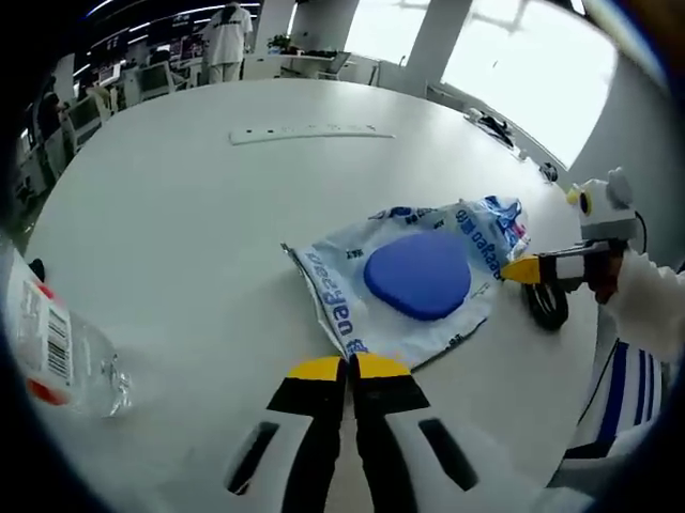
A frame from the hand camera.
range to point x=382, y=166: 294 mm
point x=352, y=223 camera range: 206 mm
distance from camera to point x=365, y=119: 426 mm
